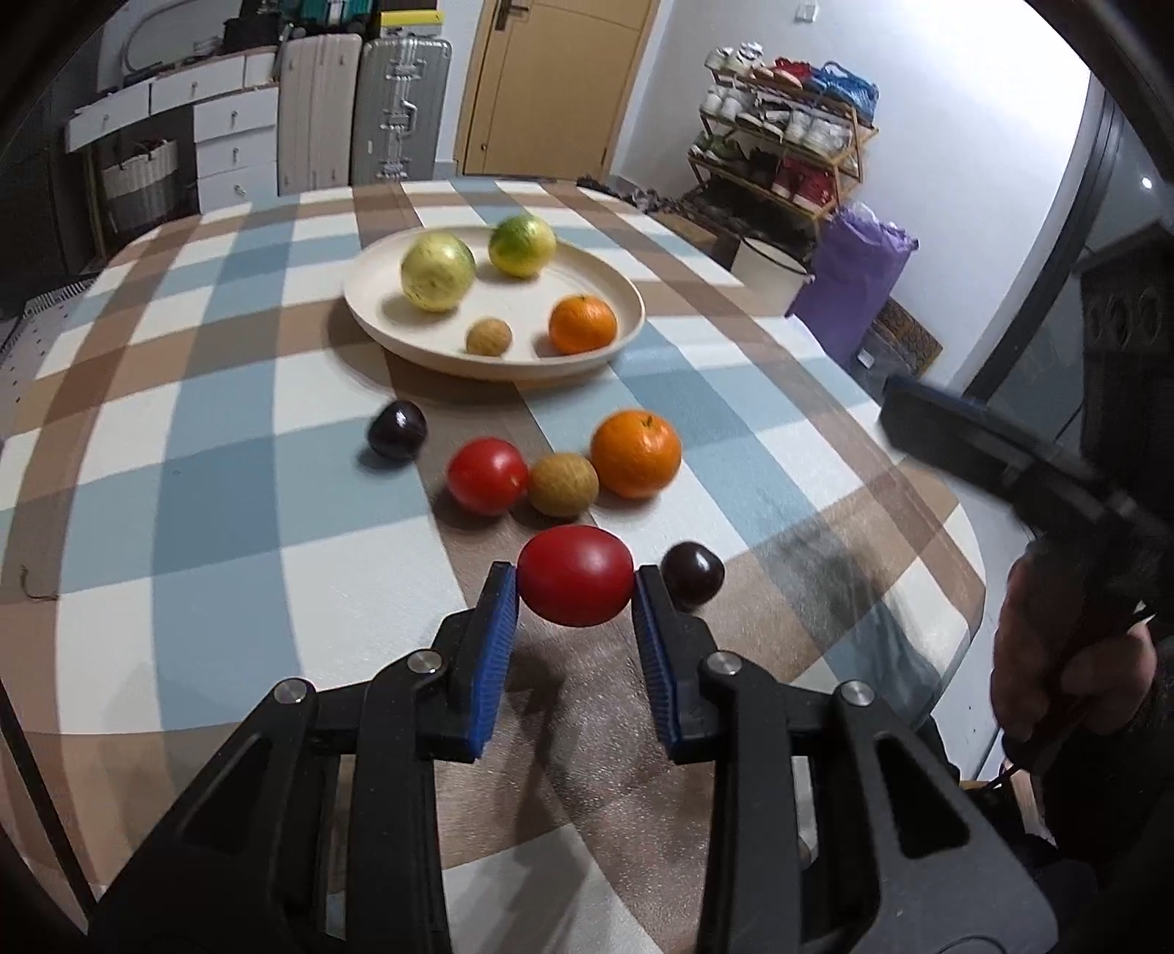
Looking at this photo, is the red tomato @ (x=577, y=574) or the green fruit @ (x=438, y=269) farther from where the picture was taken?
That's the green fruit.
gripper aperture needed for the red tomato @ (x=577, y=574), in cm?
About 3.1 cm across.
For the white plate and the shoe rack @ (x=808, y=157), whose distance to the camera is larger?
My answer is the shoe rack.
